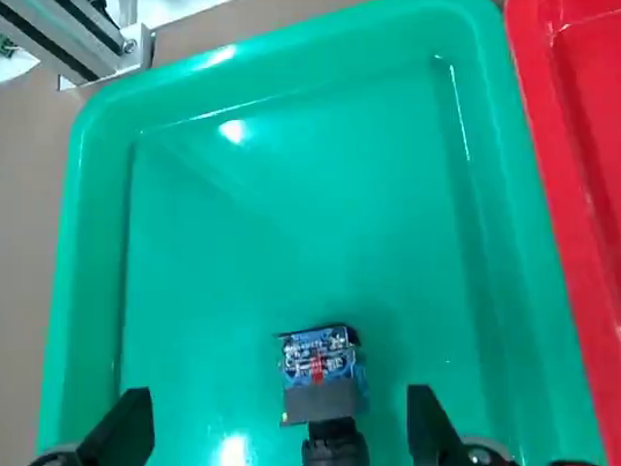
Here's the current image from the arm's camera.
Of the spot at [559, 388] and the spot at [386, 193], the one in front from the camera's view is the spot at [559, 388].
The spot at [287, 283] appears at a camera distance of 24.2 centimetres.
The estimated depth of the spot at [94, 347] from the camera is 25.8 centimetres.
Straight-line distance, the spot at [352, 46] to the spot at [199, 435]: 22.7 centimetres.
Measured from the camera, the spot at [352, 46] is 24.7 centimetres away.
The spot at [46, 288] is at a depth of 30.0 centimetres.
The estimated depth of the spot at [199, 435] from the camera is 23.6 centimetres.
